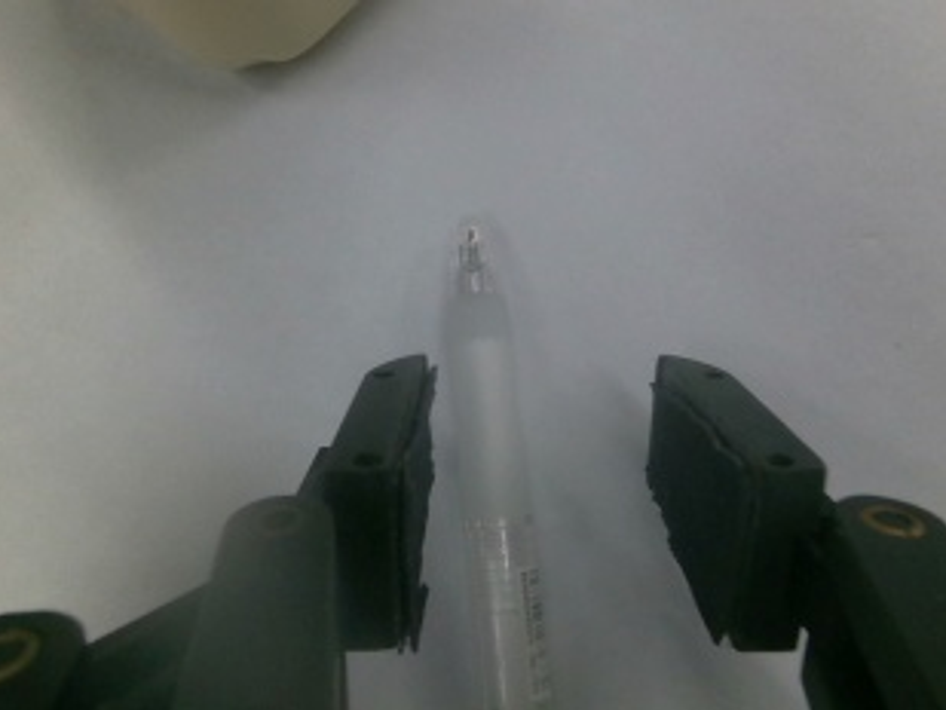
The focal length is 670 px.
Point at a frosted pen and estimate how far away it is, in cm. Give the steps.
Position in the image: (512, 665)
Edge pixels: (461, 485), (528, 478)
Size in pixels = √((528 − 461)² + (485 − 478)²) = 67 px
Real size ≈ 1.2 cm
Depth = focal length × real size / size in pixels = 670 × 1.2 / 67 = 12.0 cm
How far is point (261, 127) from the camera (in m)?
0.13
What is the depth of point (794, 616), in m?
0.07
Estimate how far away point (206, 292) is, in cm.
12.7
